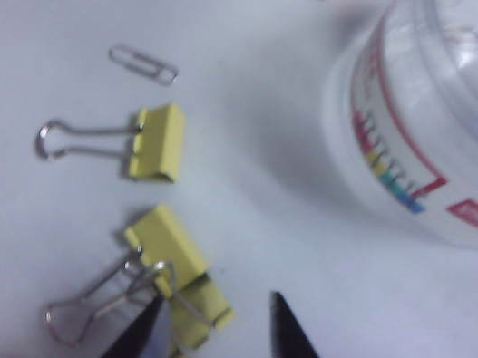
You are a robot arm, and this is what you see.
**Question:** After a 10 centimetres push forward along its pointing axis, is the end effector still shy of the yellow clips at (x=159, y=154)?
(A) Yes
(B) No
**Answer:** (B) No

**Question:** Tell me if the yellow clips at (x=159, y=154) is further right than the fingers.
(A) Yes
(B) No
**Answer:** (B) No

